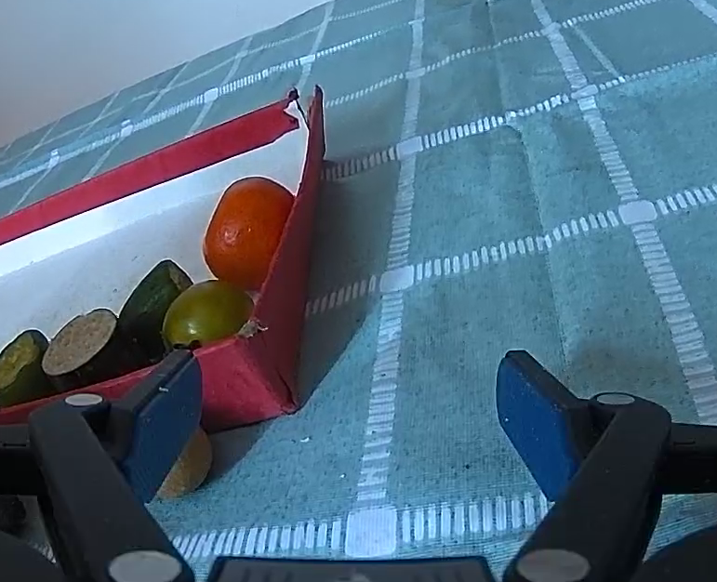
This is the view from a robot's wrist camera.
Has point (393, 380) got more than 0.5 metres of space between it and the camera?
no
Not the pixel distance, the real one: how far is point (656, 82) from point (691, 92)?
approximately 0.022 metres
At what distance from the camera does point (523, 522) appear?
approximately 0.157 metres
